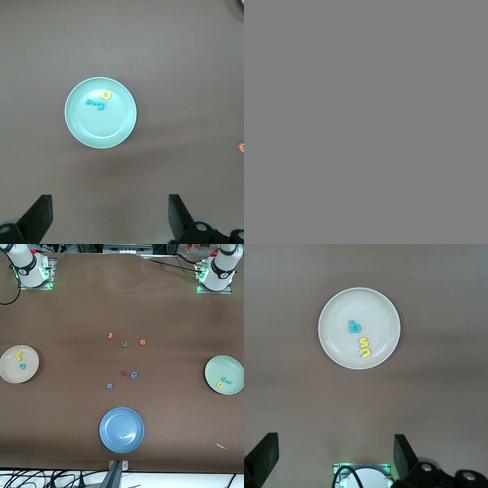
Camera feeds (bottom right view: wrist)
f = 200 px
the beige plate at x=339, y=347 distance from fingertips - 14.4 inches.
